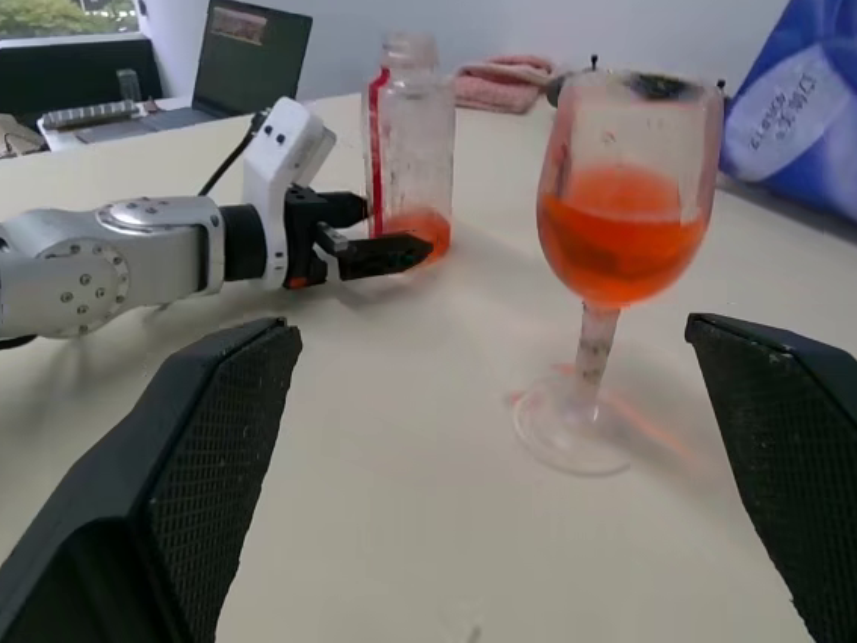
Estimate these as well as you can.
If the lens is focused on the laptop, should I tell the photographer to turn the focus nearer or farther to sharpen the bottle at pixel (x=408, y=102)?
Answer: nearer
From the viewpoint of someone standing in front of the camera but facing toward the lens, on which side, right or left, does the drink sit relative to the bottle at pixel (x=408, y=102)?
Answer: left
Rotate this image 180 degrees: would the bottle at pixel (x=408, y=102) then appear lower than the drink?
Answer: yes
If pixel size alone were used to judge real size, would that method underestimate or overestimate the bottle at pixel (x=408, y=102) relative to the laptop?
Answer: overestimate
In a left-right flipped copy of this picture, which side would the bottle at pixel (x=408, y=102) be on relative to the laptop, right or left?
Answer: left
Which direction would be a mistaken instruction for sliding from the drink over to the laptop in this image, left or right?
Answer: right
